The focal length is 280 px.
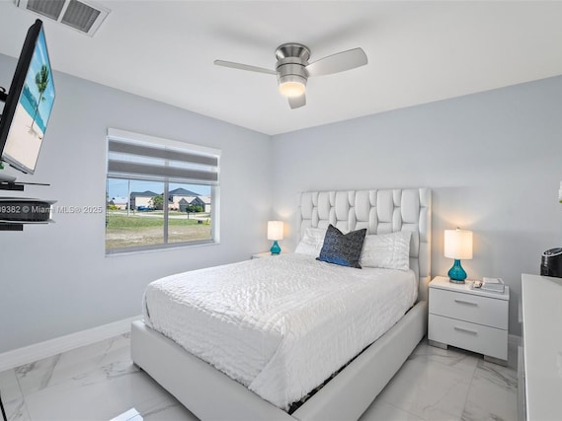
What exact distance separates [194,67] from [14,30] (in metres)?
1.18

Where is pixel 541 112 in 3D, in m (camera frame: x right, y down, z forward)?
(2.35, -0.88, 2.45)

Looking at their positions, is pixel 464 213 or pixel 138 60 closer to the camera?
pixel 138 60

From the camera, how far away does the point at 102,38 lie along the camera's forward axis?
208 cm

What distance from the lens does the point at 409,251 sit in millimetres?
2900

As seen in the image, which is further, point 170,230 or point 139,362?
point 170,230

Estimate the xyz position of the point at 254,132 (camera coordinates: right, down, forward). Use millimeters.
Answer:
(-404, -1201, 4359)

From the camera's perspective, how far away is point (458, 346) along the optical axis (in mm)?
2470

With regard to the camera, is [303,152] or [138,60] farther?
[303,152]

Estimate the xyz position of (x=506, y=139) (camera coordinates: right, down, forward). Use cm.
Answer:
(215, -68, 261)

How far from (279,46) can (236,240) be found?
267 cm

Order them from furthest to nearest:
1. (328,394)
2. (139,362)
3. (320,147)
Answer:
(320,147), (139,362), (328,394)

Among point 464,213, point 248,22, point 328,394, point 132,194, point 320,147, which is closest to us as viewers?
point 328,394

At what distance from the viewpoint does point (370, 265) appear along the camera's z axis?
113 inches

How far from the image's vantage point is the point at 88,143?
109 inches

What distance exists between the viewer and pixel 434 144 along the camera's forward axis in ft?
9.92

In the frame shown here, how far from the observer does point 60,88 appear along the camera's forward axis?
102 inches

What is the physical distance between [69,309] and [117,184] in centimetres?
129

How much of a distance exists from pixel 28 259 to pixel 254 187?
2.68 meters

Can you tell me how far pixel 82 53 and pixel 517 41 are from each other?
128 inches

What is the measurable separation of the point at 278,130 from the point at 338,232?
202cm

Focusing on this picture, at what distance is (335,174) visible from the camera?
384cm

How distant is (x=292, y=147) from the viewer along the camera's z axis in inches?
171
